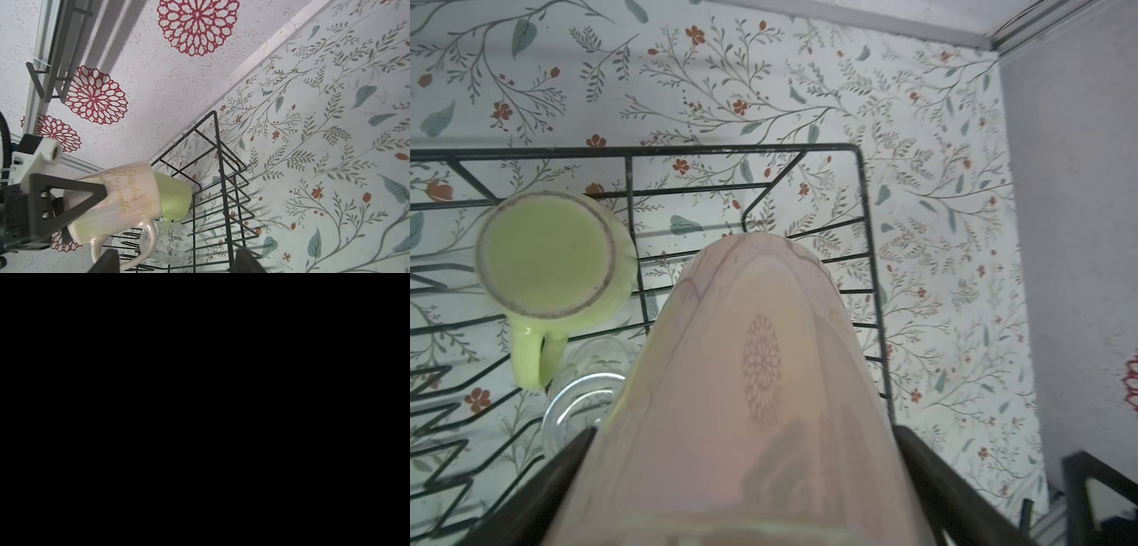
Input: How far do the arm's fingertips sit from the tilted pink mug at (121, 198), in cm? Round it. Tell me briefly.
Output: 16 centimetres.
